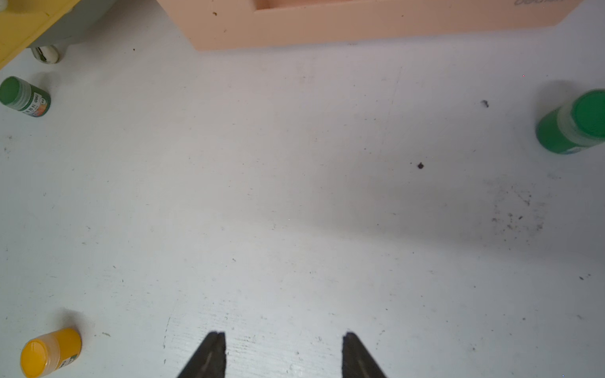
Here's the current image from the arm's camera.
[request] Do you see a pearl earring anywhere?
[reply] No
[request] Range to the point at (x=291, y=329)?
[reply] 22.8 cm
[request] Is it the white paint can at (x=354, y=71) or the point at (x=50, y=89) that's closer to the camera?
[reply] Not in view
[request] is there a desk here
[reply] Yes
